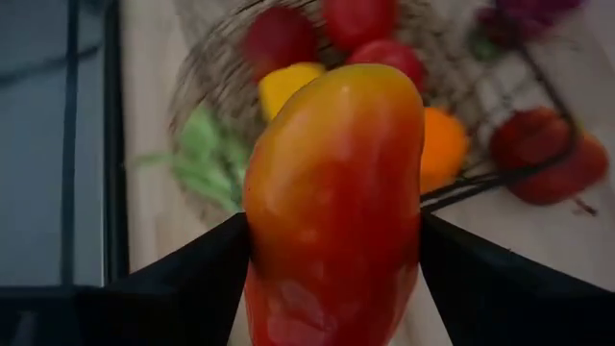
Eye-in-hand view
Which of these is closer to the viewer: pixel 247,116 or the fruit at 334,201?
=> The fruit at 334,201.
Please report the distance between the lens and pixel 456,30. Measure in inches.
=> ~14.0 in.
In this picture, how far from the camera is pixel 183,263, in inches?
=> ~2.7 in.
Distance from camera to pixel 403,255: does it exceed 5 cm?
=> Yes.
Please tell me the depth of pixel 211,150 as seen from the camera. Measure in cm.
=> ~32.5 cm.
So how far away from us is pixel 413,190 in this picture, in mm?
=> ~94 mm.
